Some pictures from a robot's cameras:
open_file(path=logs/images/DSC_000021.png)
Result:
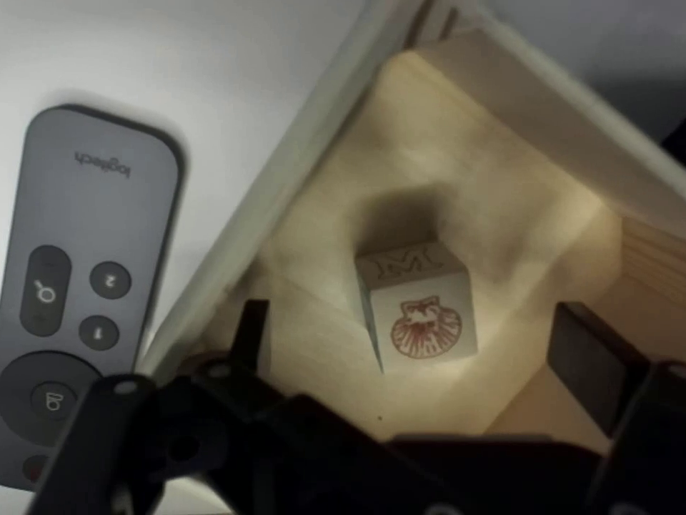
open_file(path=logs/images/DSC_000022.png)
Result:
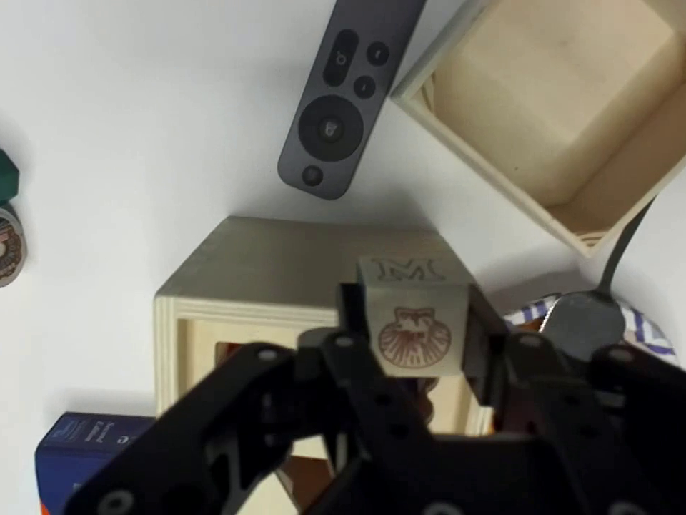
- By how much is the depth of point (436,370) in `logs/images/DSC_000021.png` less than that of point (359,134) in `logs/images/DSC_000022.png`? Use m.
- 0.117 m
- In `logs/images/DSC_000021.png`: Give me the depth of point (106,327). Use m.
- 0.171 m
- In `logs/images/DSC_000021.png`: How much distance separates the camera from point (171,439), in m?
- 0.110 m
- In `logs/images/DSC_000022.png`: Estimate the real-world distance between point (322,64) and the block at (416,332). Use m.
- 0.205 m
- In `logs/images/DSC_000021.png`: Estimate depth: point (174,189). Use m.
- 0.160 m
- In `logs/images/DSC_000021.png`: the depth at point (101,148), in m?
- 0.154 m
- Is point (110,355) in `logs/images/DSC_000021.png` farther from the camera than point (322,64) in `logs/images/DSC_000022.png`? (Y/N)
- N
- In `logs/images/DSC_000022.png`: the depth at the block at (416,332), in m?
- 0.154 m
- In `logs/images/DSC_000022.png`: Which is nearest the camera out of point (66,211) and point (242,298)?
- Point (242,298)
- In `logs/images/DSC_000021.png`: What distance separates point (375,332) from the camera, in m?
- 0.159 m
